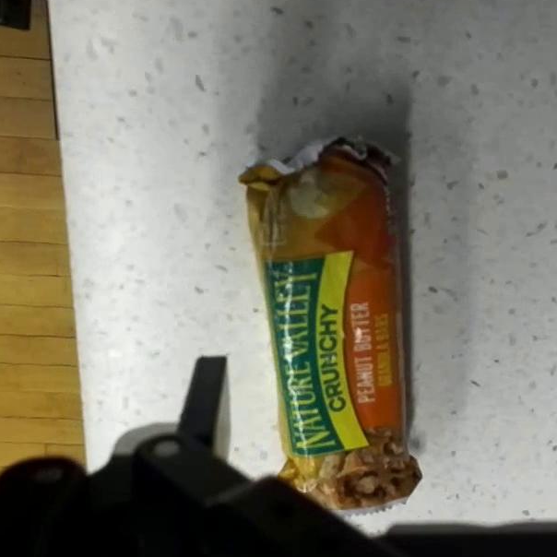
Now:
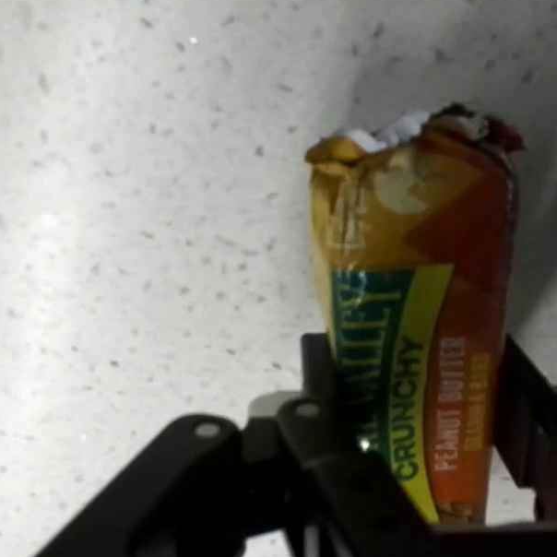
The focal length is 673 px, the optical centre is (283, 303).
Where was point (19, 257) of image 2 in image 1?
[199, 239]
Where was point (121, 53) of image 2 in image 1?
[263, 41]
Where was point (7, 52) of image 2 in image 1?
[169, 62]
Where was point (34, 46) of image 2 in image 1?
[190, 52]
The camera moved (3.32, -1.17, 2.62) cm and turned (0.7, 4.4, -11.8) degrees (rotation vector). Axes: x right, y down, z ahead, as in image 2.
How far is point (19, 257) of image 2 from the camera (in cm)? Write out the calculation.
Same point in image 1: (199, 239)
Lens distortion: small
Corrected for the turn = (199, 239) rotated by (-0.7, -4.4, 11.8) degrees = (161, 225)
Parallax in x = 161 - 19 = 142 px
Pixels from centre = 161 - 283 = -122 px
Depth = (focal length * move right - pixels from centre * move ahead) / parallax = (673 * 3.32 - (-122) * 2.62) / 142 = (2234.36 - (-319.64)) / 142 = 2554 / 142 = 18.0 cm
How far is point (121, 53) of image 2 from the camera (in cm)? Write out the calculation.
Same point in image 1: (263, 41)
Lens distortion: small
Corrected for the turn = (263, 41) rotated by (-0.7, -4.4, 11.8) degrees = (265, 46)
Parallax in x = 265 - 121 = 144 px
Pixels from centre = 265 - 283 = -18 px
Depth = (focal length * move right - pixels from centre * move ahead) / parallax = (673 * 3.32 - (-18) * 2.62) / 144 = (2234.36 - (-47.16)) / 144 = 2281.52 / 144 = 15.8 cm
